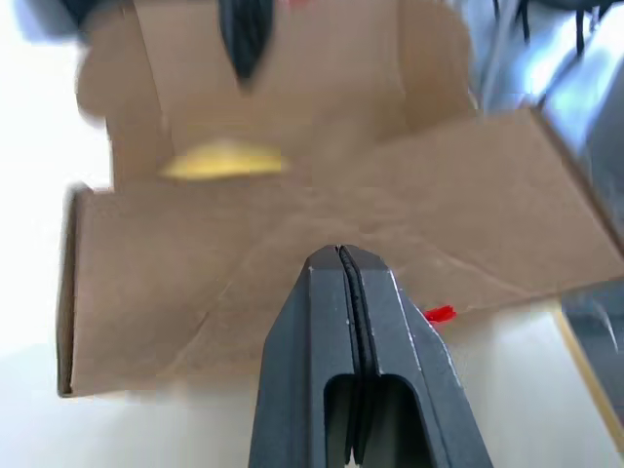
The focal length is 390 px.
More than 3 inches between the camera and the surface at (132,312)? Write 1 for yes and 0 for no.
1
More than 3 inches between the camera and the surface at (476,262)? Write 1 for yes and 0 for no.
1
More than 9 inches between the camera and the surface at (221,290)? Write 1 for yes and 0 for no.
0
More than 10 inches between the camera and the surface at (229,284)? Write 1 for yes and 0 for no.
0
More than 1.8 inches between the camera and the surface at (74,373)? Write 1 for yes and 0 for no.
1
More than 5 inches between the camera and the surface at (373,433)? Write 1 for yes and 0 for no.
0
